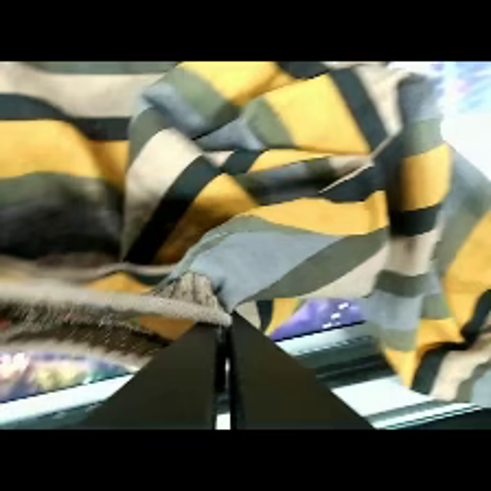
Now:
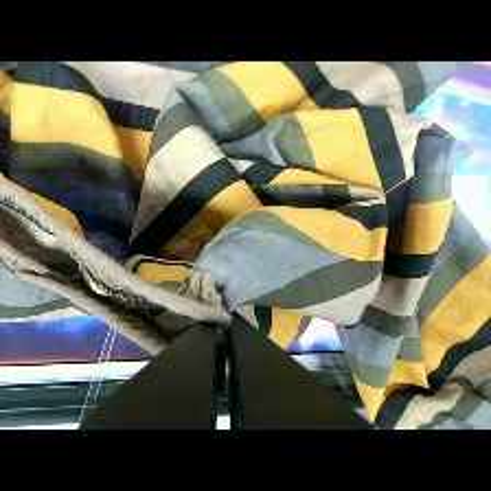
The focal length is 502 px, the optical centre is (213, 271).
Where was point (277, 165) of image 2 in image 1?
[255, 150]
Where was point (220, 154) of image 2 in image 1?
[196, 152]
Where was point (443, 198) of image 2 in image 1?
[436, 145]
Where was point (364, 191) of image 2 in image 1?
[350, 159]
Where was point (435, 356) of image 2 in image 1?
[463, 308]
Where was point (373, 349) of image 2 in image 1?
[395, 313]
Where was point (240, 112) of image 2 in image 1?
[210, 105]
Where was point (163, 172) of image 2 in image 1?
[142, 181]
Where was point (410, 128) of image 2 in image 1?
[387, 80]
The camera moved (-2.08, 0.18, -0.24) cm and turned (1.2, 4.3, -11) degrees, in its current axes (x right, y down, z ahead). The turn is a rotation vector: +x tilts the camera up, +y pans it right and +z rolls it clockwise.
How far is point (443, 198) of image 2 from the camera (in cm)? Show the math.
In image 1: (436, 145)
Lens distortion: small
With the camera's turn undone = (436, 145) rotated by (-1.2, -4.3, 11) degrees = (410, 199)
Parallax in x = 410 - 443 = -33 px
Pixels from centre = 410 - 213 = 197 px
Depth = (focal length * move right - pixels from centre * move ahead) / parallax = (502 * (-2.08) - 197 * (-0.24)) / (-33) = (-1044.16 - (-47.28)) / (-33) = -996.88 / (-33) = 30.2 cm
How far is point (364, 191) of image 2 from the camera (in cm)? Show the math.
In image 1: (350, 159)
Lens distortion: small
With the camera's turn undone = (350, 159) rotated by (-1.2, -4.3, 11) degrees = (327, 196)
Parallax in x = 327 - 364 = -37 px
Pixels from centre = 327 - 213 = 114 px
Depth = (focal length * move right - pixels from centre * move ahead) / parallax = (502 * (-2.08) - 114 * (-0.24)) / (-37) = (-1044.16 - (-27.36)) / (-37) = -1016.8 / (-37) = 27.5 cm
